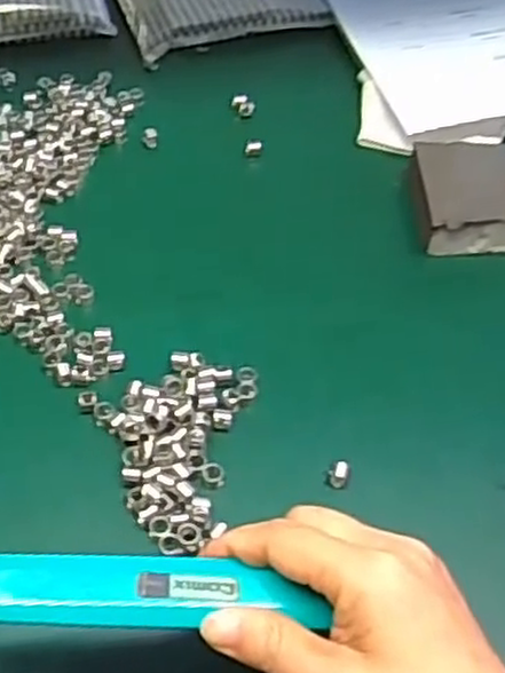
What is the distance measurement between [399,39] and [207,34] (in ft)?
0.487

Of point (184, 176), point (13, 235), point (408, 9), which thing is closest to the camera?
point (13, 235)

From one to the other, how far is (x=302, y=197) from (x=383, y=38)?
0.613 ft

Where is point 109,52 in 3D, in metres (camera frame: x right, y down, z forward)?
(-0.116, -0.229, 0.666)

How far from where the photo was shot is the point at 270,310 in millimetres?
497

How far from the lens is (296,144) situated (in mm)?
600

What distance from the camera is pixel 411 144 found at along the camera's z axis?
570 mm

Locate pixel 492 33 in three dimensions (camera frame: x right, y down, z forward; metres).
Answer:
(0.183, -0.234, 0.675)

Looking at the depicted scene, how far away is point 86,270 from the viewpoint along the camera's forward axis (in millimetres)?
503

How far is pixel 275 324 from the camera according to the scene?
19.19 inches

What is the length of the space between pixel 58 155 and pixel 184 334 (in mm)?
178

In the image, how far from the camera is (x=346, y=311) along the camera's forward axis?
1.633 feet

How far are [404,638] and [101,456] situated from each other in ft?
0.622

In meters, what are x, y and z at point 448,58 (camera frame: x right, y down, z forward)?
(0.141, -0.204, 0.636)

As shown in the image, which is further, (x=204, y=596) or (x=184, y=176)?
(x=184, y=176)

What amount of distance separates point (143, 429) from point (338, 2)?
1.528ft

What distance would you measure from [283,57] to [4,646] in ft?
1.613

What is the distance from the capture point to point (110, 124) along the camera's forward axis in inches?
23.24

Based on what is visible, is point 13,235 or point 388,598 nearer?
point 388,598

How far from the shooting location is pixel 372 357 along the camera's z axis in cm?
47.3

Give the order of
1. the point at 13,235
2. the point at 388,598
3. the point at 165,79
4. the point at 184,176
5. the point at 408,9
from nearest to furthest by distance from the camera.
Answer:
the point at 388,598, the point at 13,235, the point at 184,176, the point at 165,79, the point at 408,9

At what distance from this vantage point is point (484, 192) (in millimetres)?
528

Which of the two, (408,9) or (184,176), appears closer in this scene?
(184,176)
